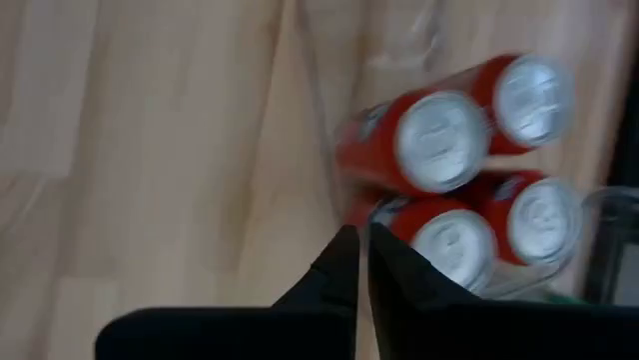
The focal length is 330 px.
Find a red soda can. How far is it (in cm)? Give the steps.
Pixel: (413, 141)
Opposite edges: (412, 92), (412, 194)
Size in the image = 194 - 92 = 102 px
Physical size: about 5.7 cm
Depth = focal length * physical size / size in the image = 330 * 5.7 / 102 = 18.4 cm
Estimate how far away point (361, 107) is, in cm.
29.8
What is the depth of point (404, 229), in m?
0.182
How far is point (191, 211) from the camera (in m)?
0.272
